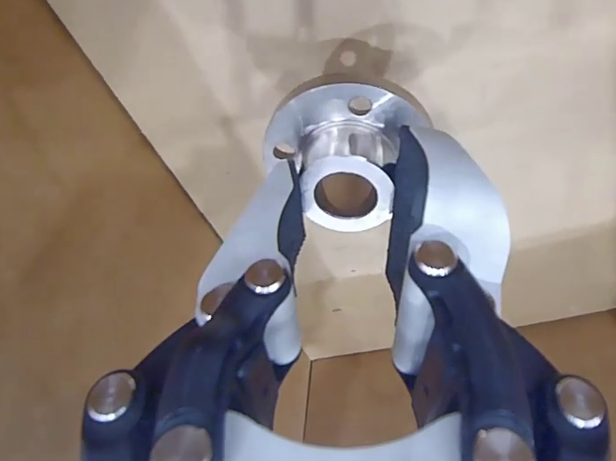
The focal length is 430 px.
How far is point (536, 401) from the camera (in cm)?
7.0
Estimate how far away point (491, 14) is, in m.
0.15
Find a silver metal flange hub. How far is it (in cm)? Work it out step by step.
Position in the image: (336, 130)
Edges: (271, 119), (383, 167)
Size in pixels = sqrt((383 - 271)**2 + (167 - 119)**2) = 122 px
Real size ~ 3.6 cm
Depth = focal length * real size / size in pixels = 430 * 3.6 / 122 = 12.7 cm
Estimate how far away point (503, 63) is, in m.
0.16
